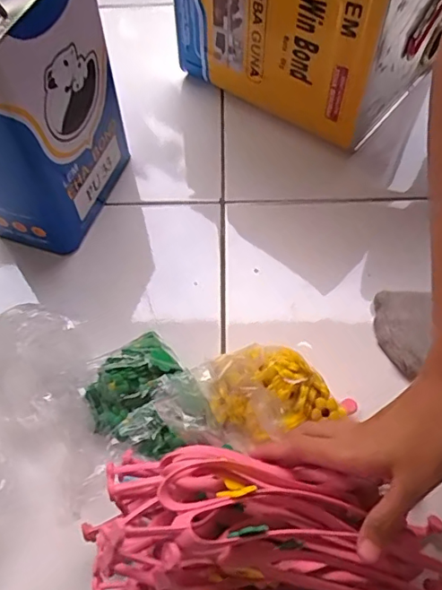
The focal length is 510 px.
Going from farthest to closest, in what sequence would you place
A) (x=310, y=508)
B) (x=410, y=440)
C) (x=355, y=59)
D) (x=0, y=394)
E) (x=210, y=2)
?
1. (x=210, y=2)
2. (x=355, y=59)
3. (x=0, y=394)
4. (x=310, y=508)
5. (x=410, y=440)

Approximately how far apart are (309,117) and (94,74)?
242mm

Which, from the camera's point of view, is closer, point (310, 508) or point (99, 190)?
point (310, 508)

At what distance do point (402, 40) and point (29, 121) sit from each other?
378mm

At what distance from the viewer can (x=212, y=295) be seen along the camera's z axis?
0.847 meters

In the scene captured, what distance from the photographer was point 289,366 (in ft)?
1.351

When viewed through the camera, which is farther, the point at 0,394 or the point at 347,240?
the point at 347,240

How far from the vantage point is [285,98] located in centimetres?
57.4

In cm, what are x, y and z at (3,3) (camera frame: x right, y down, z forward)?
(-16.2, -21.7, 36.7)

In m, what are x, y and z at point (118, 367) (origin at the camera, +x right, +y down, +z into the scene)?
(-0.086, 0.060, 0.423)

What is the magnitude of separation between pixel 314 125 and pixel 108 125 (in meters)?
0.227

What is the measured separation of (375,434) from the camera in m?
0.313

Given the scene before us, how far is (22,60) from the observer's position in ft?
1.175

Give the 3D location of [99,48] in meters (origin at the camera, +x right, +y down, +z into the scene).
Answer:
(-0.110, -0.224, 0.455)

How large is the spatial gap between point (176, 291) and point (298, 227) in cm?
22.0

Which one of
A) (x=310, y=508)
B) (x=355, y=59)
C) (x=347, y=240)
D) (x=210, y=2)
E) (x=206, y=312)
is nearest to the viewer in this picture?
(x=310, y=508)

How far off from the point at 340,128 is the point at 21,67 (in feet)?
1.120

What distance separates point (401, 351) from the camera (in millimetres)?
464

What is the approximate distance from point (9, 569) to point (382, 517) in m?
0.282

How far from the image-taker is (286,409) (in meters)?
0.410

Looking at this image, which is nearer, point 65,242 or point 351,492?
point 351,492

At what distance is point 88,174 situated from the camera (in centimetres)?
50.6

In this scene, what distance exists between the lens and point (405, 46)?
1.778 feet
